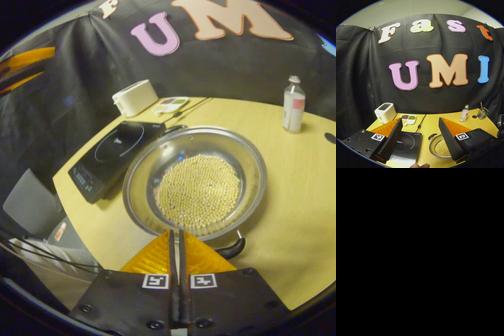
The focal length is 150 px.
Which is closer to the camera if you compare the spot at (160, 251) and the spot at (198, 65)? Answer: The spot at (160, 251).
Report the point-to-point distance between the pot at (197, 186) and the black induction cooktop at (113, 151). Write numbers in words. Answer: Twenty-eight centimetres.
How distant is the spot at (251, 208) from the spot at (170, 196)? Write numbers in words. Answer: Sixteen centimetres.
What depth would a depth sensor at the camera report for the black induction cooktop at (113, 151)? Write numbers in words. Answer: Forty-three centimetres.
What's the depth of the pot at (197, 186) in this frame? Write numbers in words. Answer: Thirty centimetres.
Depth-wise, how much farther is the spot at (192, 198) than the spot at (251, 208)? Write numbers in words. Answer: Ten centimetres.
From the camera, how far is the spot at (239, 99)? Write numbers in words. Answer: Fifty-five centimetres.
